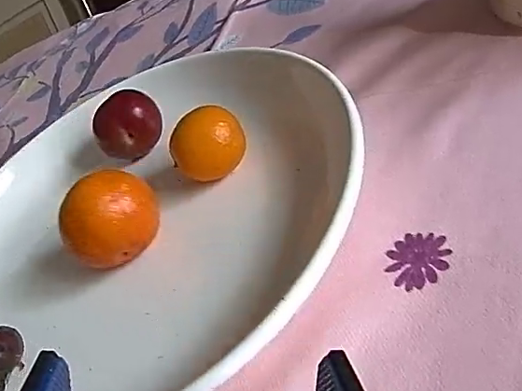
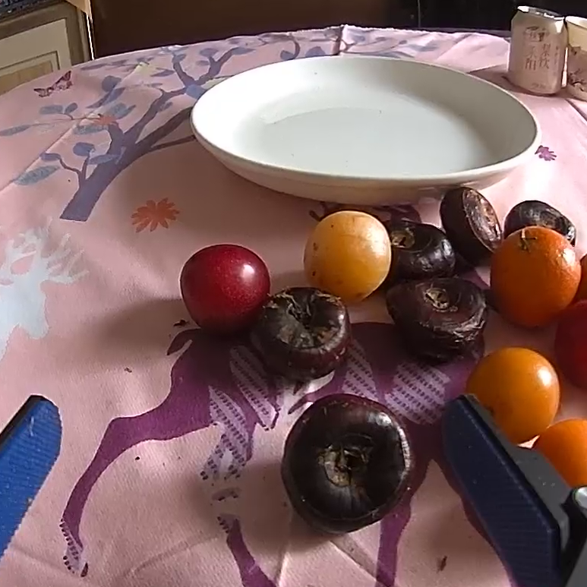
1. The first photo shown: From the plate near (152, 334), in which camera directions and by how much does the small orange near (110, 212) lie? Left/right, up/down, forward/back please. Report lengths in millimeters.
Left 20 millimeters; up 51 millimeters; forward 16 millimeters
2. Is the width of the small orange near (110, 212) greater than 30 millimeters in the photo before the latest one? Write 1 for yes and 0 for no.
1
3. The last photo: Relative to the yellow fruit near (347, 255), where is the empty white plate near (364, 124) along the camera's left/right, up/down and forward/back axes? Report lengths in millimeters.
Right 50 millimeters; up 110 millimeters; forward 157 millimeters
